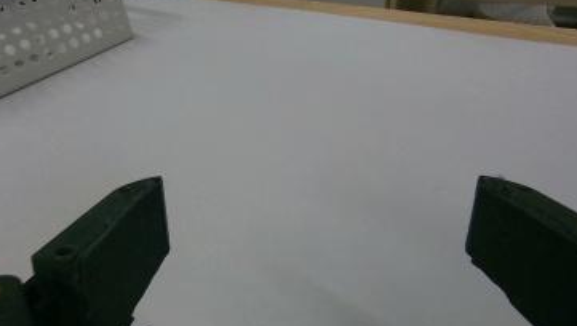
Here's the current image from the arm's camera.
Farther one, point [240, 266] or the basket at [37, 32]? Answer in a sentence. That's the basket at [37, 32].
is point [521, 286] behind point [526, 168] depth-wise no
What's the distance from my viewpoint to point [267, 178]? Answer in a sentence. I'd say 216 mm.
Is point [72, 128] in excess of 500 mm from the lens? no
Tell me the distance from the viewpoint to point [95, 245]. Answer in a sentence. It's about 64 mm away.
